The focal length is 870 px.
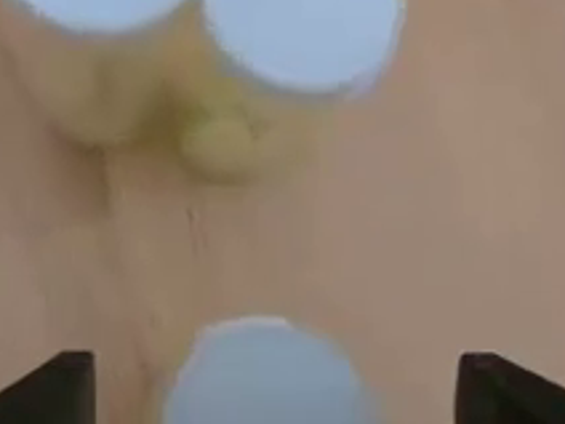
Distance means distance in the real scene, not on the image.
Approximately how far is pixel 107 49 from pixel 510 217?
10.1 centimetres

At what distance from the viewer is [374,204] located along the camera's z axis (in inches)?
6.92

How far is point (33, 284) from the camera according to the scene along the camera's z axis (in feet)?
0.519

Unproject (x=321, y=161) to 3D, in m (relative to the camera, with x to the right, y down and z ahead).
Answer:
(0.007, -0.010, 0.175)

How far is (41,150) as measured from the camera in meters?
0.164

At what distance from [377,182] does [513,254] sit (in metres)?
0.031

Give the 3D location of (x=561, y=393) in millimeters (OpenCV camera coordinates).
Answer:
(30, 19, 95)

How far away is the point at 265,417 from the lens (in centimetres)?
10.2

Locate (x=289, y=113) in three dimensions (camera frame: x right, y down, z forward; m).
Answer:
(0.001, -0.013, 0.117)

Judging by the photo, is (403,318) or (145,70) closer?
(145,70)

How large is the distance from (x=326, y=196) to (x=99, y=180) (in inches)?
1.77

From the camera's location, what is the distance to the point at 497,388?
0.096 metres

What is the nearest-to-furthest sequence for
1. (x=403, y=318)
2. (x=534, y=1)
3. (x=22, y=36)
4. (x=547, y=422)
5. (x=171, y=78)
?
(x=547, y=422)
(x=22, y=36)
(x=171, y=78)
(x=403, y=318)
(x=534, y=1)

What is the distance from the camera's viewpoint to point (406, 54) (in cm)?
18.4

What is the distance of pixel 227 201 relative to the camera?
0.169 metres

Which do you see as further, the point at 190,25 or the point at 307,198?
the point at 307,198

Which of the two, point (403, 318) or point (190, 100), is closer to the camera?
point (190, 100)

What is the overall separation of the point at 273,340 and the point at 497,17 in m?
0.114

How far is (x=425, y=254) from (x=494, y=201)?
0.019 meters

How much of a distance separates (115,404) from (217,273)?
0.102ft

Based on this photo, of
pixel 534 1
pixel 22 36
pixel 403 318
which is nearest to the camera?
pixel 22 36

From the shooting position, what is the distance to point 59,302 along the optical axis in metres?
0.159

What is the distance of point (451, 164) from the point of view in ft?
0.594
